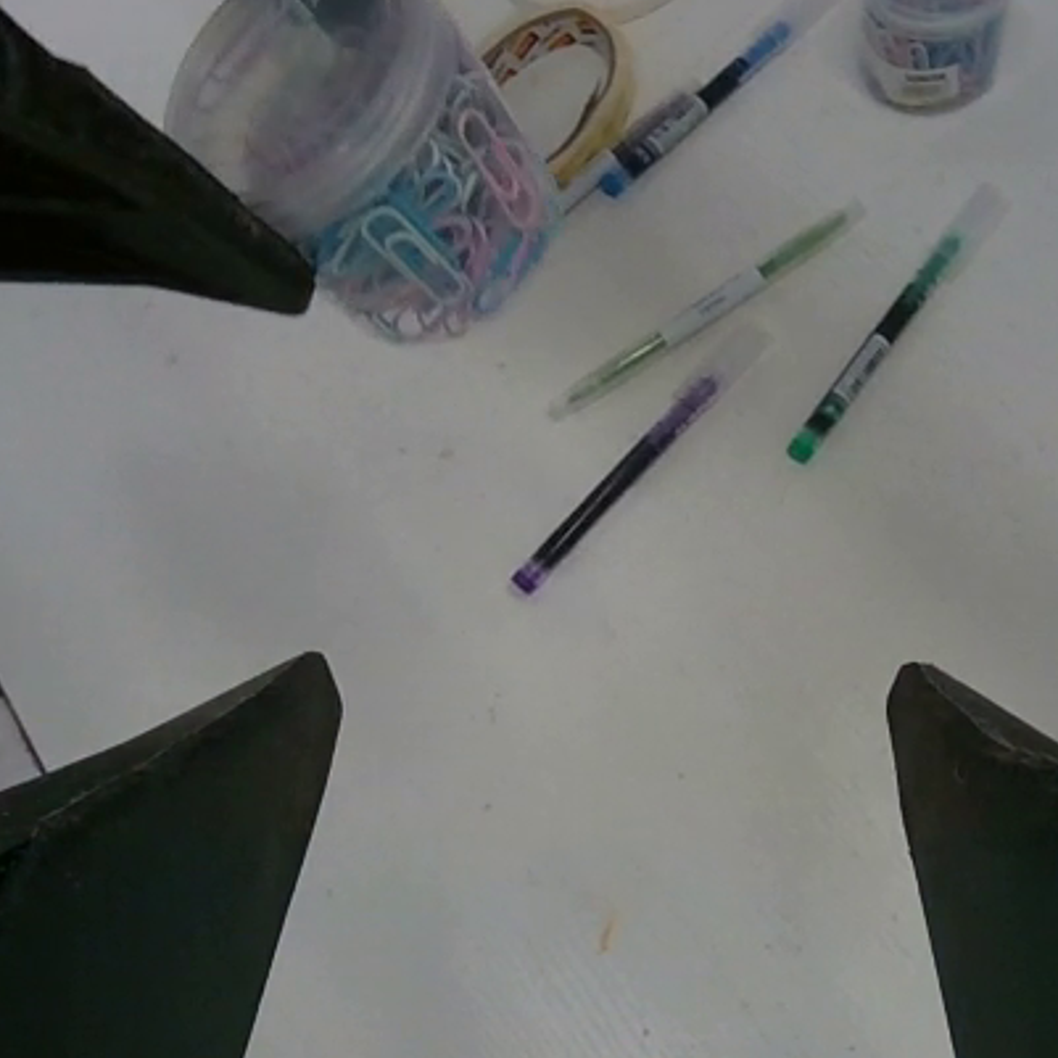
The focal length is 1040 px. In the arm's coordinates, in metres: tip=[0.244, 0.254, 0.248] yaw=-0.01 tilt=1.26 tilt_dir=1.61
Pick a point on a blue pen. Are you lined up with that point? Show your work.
Blue pen: at (663, 130)
Spot straight below the gripper: (735, 850)
Offset right in the picture ≈ -0.024 m
Offset up in the picture ≈ 0.303 m
Picture right, in the arm's axes = (cos(yaw), sin(yaw)) = (cos(-0.01), sin(-0.01)) = (1.000, -0.010)
Picture up, in the arm's axes = (-sin(yaw), cos(yaw)) = (0.010, 1.000)
Move = offset right · picture right + offset up · picture up = -0.024 · (1.000, -0.010) + 0.303 · (0.010, 1.000) = (-0.021, 0.303) m
Goal = tip + move = (0.244, 0.254) + (-0.021, 0.303) = (0.223, 0.557) m
Distance to move = √((-0.021)² + 0.303²) = 0.304 m
Lined up (within 0.02 m)? 0.304 ≥ 0.02, so no
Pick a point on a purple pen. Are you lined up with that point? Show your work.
Purple pen: at (750, 341)
Spot straight below the gripper: (735, 850)
Offset right in the picture ≈ 0.011 m
Offset up in the picture ≈ 0.198 m
Picture right, in the arm's axes = (cos(yaw), sin(yaw)) = (cos(-0.01), sin(-0.01)) = (1.000, -0.010)
Picture up, in the arm's axes = (-sin(yaw), cos(yaw)) = (0.010, 1.000)
Move = offset right · picture right + offset up · picture up = 0.011 · (1.000, -0.010) + 0.198 · (0.010, 1.000) = (0.013, 0.198) m
Goal = tip + move = (0.244, 0.254) + (0.013, 0.198) = (0.257, 0.452) m
Distance to move = √(0.013² + 0.198²) = 0.198 m
Lined up (within 0.02 m)? 0.198 ≥ 0.02, so no
